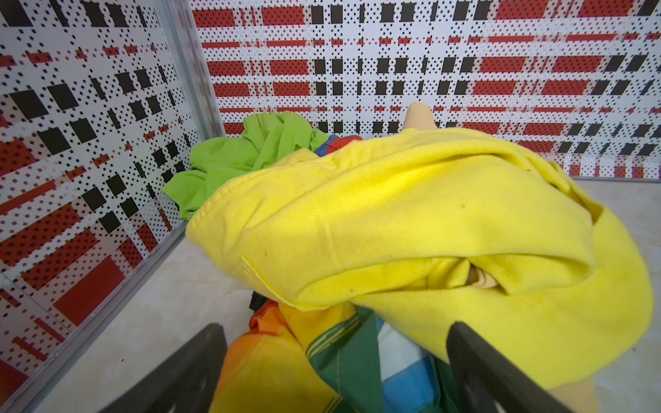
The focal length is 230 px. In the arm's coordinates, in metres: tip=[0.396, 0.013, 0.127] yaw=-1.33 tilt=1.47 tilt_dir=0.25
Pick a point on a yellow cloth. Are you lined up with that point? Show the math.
Yellow cloth: pixel (368, 225)
Going straight down, the gripper lands at: (335, 390)
Error right in the image: about 0.023 m
Error up in the image: about 0.058 m
Image right, in the arm's axes = (cos(yaw), sin(yaw)) = (cos(-1.33), sin(-1.33)) = (0.238, -0.971)
Image up, in the arm's axes = (-sin(yaw), cos(yaw)) = (0.971, 0.238)
Move = error right * image right + error up * image up = 0.023 * (0.238, -0.971) + 0.058 * (0.971, 0.238) = (0.062, -0.009) m
New position = tip + move = (0.396, 0.013) + (0.062, -0.009) = (0.458, 0.004) m
Distance to move = sqrt(0.062^2 + (-0.009)^2) = 0.063 m
Lined up (within 0.02 m)? 0.063 >= 0.02, so no
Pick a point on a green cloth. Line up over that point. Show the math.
Green cloth: pixel (276, 134)
Going straight down, the gripper lands at: (335, 390)
Error right in the image: about -0.087 m
Error up in the image: about 0.309 m
Image right, in the arm's axes = (cos(yaw), sin(yaw)) = (cos(-1.33), sin(-1.33)) = (0.238, -0.971)
Image up, in the arm's axes = (-sin(yaw), cos(yaw)) = (0.971, 0.238)
Move = error right * image right + error up * image up = -0.087 * (0.238, -0.971) + 0.309 * (0.971, 0.238) = (0.279, 0.158) m
New position = tip + move = (0.396, 0.013) + (0.279, 0.158) = (0.675, 0.171) m
Distance to move = sqrt(0.279^2 + 0.158^2) = 0.321 m
Lined up before the move (within 0.02 m)? 0.321 >= 0.02, so no
